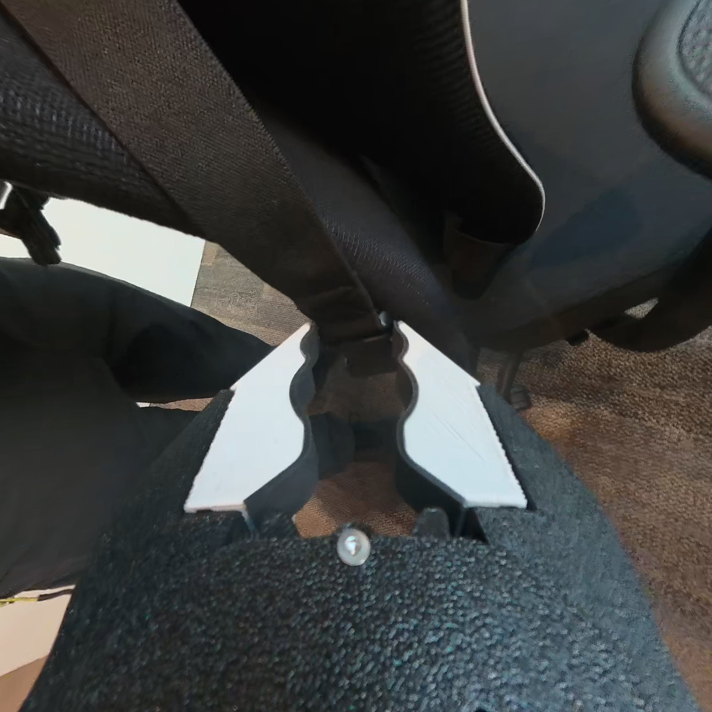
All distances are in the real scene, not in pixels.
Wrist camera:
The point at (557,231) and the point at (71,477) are 18.8 in apart.
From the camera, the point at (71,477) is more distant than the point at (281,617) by 8.8 in.
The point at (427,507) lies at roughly 2.8 in from the camera.
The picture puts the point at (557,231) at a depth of 10.1 in.
